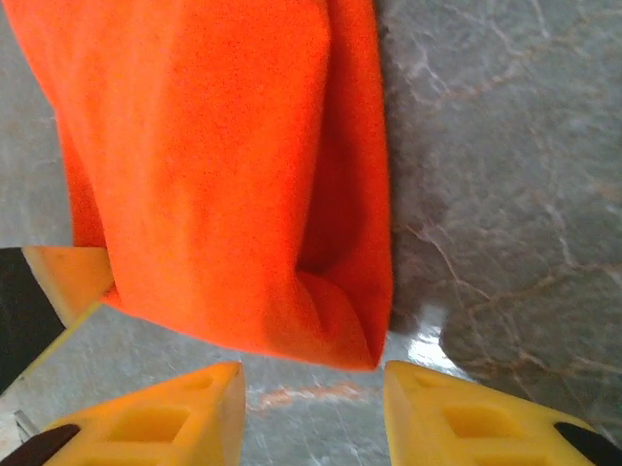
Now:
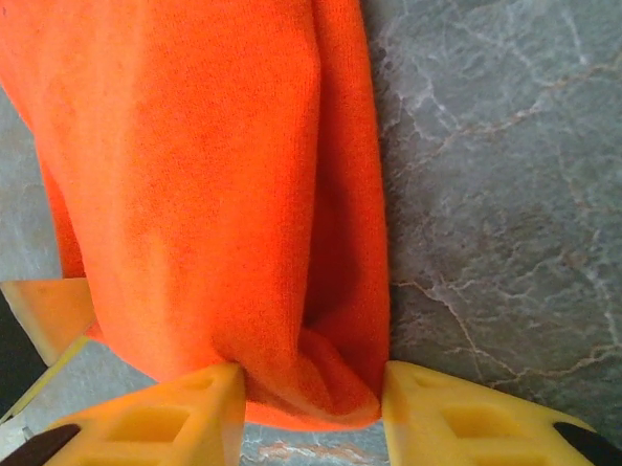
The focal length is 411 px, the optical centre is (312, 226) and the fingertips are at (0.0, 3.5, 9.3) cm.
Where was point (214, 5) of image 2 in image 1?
out of view
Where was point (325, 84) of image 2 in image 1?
[336, 55]
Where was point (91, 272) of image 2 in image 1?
[109, 236]
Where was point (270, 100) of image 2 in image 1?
[290, 67]
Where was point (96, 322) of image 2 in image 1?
[112, 284]
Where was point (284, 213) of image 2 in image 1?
[298, 164]
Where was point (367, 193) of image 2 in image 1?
[371, 145]
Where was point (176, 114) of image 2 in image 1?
[206, 80]
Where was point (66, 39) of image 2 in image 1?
[103, 15]
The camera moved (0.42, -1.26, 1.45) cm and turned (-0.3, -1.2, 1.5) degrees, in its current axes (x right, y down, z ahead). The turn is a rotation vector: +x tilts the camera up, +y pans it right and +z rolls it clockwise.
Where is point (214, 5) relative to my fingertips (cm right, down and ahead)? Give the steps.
Same point in image 1: out of view, so can't triangulate
Estimated depth: about 8.2 cm
Right of the camera = (x - centre x) * depth / focal length = (214 - 312) * 8.2 / 411 = -2.0 cm
Down from the camera = (y - centre y) * depth / focal length = (5 - 226) * 8.2 / 411 = -4.4 cm
Offset = (right, down, depth) - fingertips = (-2.0, -4.4, 8.2) - (0.0, 3.5, 9.3) = (-2.0, -7.9, -1.1) cm
Between the fingers? no
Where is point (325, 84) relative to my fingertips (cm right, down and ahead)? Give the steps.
Same point in image 1: (336, 55)
Lens distortion: small
Corrected for the turn = (336, 55) rotated by (0.3, 1.2, -1.5) degrees = (340, 52)
Shift in y = 52 - 84 = -32 px
Pixels from centre = 52 - 226 = -174 px
Depth = (focal length * move down - pixels from centre * move ahead) / shift = (411 * (-1.26) - (-174) * 1.45) / (-32) = (-517.86 - (-252.3)) / (-32) = -265.56 / (-32) = 8.3 cm
Right of the camera = (x - centre x) * depth / focal length = (325 - 312) * 8.3 / 411 = 0.3 cm
Down from the camera = (y - centre y) * depth / focal length = (84 - 226) * 8.3 / 411 = -2.9 cm
Offset = (right, down, depth) - fingertips = (0.3, -2.9, 8.3) - (0.0, 3.5, 9.3) = (0.3, -6.4, -1.0) cm
Between the fingers? no
